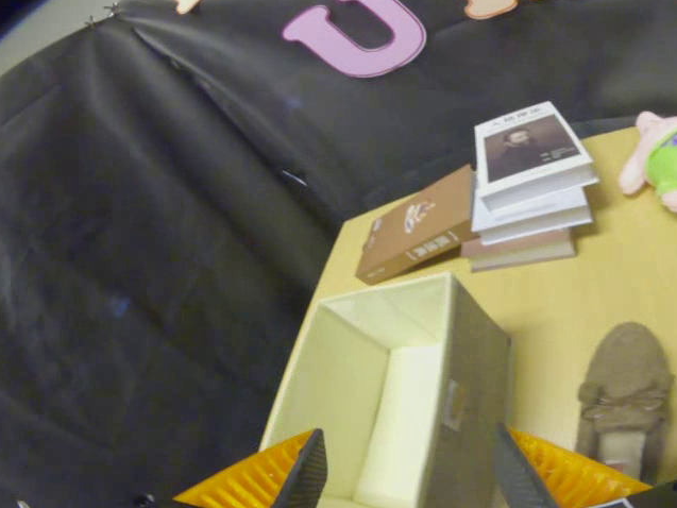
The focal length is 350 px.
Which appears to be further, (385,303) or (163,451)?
(163,451)

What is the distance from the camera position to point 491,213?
1.528ft

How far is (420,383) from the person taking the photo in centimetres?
42.3

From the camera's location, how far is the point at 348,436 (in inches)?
15.18

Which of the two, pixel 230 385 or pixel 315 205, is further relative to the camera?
pixel 315 205

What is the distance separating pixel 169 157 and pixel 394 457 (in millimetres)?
920

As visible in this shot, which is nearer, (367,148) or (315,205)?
(367,148)

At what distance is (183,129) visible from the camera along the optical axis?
85.5 cm

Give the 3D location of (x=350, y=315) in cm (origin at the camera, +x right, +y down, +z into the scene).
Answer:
(1.4, 8.8, 43.3)

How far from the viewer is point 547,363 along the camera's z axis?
1.063ft

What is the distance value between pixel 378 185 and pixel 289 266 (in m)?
0.373

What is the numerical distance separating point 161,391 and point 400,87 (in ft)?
3.157

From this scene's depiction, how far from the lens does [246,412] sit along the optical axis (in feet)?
2.400

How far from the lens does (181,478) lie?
0.551 metres

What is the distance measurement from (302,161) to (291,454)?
997 millimetres

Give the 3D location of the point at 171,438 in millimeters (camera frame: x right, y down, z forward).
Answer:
(-389, 424, 591)

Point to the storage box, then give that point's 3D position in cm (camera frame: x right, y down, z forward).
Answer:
(402, 404), at (7.9, 22.9, 41.8)

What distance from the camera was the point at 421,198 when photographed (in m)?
0.675
